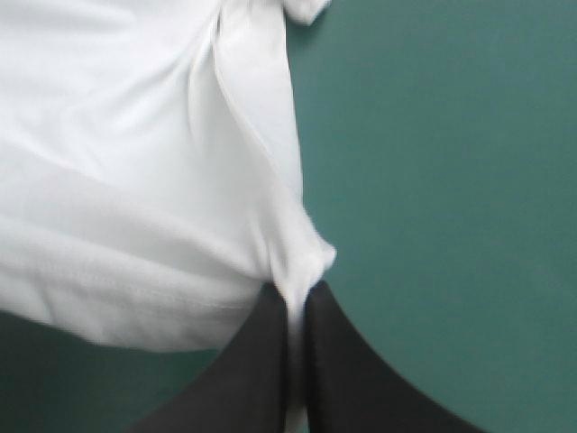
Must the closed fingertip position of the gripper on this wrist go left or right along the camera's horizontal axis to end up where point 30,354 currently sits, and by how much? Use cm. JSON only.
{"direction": "left", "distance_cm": 18.8}

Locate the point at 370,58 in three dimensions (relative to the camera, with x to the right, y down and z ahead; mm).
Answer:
(84, -140, 456)

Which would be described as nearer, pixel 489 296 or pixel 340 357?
pixel 340 357

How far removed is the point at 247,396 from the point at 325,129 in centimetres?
37.2

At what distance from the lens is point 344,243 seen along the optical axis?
0.397 meters

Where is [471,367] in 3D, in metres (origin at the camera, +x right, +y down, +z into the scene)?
(0.155, 0.145, 0.379)

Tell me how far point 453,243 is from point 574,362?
14.2cm

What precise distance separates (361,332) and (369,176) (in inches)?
5.56

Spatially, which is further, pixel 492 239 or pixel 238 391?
pixel 492 239

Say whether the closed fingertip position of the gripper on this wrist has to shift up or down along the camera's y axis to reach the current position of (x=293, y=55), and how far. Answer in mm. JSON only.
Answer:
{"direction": "up", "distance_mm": 171}

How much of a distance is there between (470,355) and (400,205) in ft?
0.462

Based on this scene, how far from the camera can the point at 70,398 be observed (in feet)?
1.076

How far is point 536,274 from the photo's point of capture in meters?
0.414

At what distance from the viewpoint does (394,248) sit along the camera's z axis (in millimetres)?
402

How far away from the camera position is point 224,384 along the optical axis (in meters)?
0.072

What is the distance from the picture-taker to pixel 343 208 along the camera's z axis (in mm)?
406

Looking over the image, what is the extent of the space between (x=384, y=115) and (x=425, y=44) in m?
0.099

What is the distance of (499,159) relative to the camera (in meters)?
0.446

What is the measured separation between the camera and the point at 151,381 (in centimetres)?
33.3

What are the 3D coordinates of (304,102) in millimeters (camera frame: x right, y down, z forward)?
(16, -90, 431)

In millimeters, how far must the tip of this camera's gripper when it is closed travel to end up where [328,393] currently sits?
53

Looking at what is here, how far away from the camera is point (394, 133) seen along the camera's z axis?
1.432 feet

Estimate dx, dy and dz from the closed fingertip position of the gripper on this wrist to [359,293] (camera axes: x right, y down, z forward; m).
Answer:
(0.061, 0.053, 0.263)

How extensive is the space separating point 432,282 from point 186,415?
36.7 centimetres

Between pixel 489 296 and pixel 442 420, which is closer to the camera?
pixel 442 420
